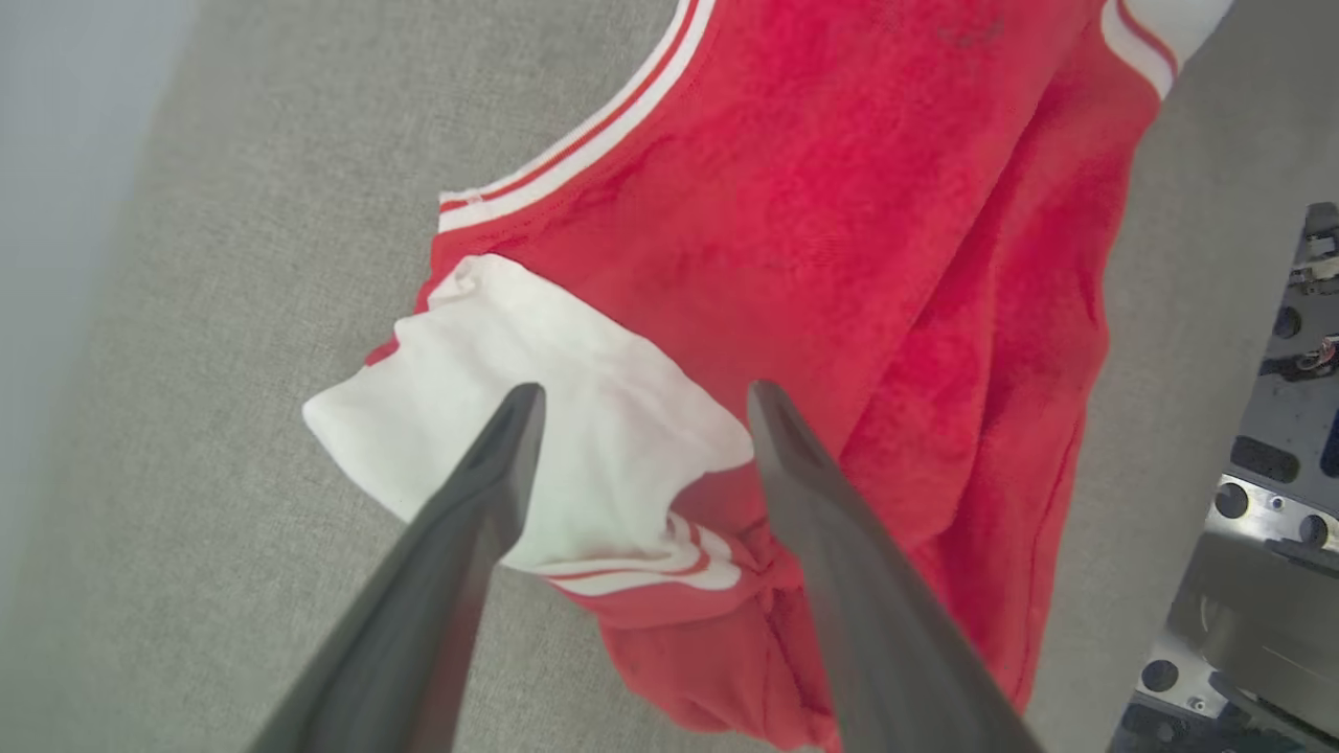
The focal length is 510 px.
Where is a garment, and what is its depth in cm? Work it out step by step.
Pixel: (820, 221)
Endpoints: (441, 214), (1084, 400)
Apparent size = sqrt((1084 - 441)^2 + (400 - 214)^2) = 669 px
Physical size: about 23.0 cm
Distance from the camera = focal length * physical size / apparent size = 510 * 23.0 / 669 = 17.5 cm
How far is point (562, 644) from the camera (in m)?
0.187
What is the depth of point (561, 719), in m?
0.186
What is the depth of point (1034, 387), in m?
0.160
